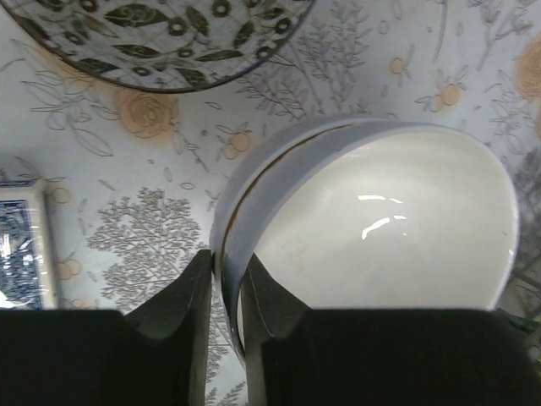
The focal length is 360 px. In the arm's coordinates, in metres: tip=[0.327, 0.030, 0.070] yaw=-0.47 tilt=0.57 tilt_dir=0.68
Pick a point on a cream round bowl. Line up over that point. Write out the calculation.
Cream round bowl: at (369, 206)
Going straight down, the gripper lands at: (202, 204)
Gap right in the picture ~ 0.070 m
Gap up in the picture ~ 0.011 m
Picture right, in the arm's axes = (cos(yaw), sin(yaw)) = (cos(-0.47), sin(-0.47)) = (0.892, -0.453)
Picture up, in the arm's axes = (-sin(yaw), cos(yaw)) = (0.453, 0.892)
Move = gap right * picture right + gap up * picture up = 0.070 * (0.892, -0.453) + 0.011 * (0.453, 0.892) = (0.067, -0.022) m
Goal = tip + move = (0.327, 0.030) + (0.067, -0.022) = (0.394, 0.008) m
Distance to move = sqrt(0.067**2 + (-0.022)**2) = 0.071 m
Lined up to begin with (within 0.02 m)? 0.071 >= 0.02, so no
